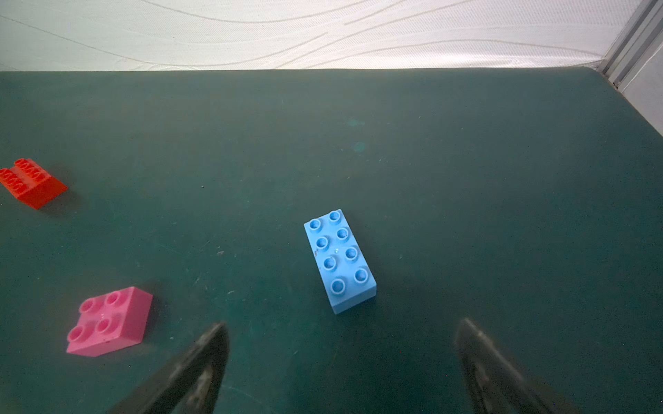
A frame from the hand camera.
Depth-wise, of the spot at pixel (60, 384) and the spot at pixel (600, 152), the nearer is the spot at pixel (60, 384).
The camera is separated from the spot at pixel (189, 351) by 0.077 metres.
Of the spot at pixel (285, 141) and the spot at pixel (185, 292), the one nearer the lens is the spot at pixel (185, 292).
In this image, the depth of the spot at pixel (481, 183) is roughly 0.221 metres.
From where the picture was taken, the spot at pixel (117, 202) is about 0.249 metres away.
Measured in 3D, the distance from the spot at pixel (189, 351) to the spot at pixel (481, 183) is 0.245 metres.
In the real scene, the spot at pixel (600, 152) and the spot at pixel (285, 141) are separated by 0.332 metres, point to point.
